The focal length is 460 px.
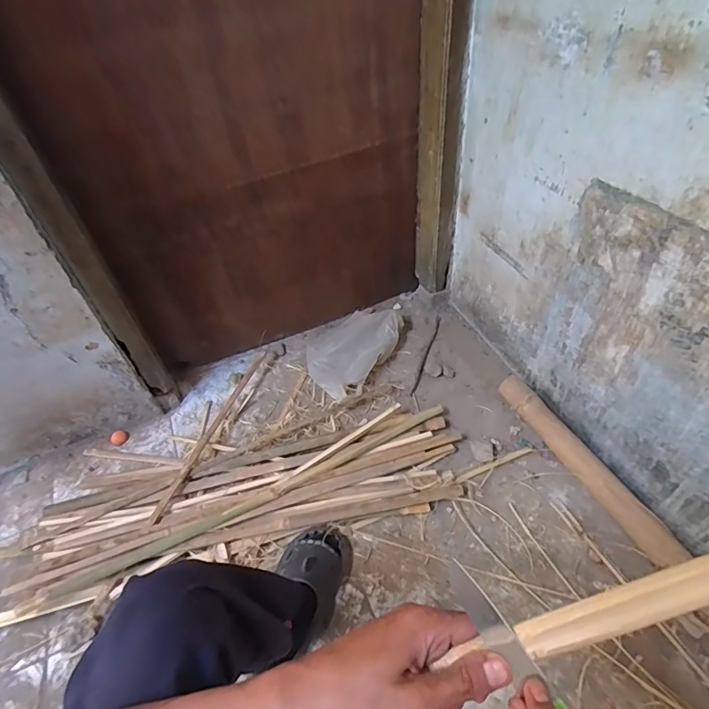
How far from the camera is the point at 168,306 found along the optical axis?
1.21 metres

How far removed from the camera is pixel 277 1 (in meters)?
0.90

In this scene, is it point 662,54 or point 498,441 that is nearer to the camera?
point 662,54

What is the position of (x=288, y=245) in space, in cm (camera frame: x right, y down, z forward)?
(-18.1, -30.0, 125.1)

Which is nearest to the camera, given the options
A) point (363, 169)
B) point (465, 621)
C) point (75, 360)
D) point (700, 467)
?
point (465, 621)

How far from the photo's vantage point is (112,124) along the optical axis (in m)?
0.90

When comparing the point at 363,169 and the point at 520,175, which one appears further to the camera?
the point at 363,169

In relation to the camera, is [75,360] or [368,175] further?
[368,175]

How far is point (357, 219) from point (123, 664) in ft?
3.69

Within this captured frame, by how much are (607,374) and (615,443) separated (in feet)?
0.56

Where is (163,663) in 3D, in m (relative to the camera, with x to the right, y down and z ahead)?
(-0.160, 0.259, 0.382)

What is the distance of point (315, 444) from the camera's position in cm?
115.0

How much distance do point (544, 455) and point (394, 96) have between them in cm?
94.1

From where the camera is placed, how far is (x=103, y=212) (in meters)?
0.94

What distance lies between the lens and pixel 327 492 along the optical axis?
1025 mm

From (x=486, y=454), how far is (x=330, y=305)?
2.176 ft

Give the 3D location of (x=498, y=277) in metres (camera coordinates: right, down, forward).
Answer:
(0.374, -0.201, 1.186)

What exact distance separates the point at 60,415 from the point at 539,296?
1.25 metres

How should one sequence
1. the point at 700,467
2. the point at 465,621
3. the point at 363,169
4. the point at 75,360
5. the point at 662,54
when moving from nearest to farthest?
the point at 465,621 < the point at 662,54 < the point at 700,467 < the point at 75,360 < the point at 363,169

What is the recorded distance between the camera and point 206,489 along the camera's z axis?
3.602 feet

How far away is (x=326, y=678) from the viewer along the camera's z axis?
0.29 metres

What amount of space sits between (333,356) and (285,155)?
21.12 inches

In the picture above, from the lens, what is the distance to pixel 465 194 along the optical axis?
3.922 feet
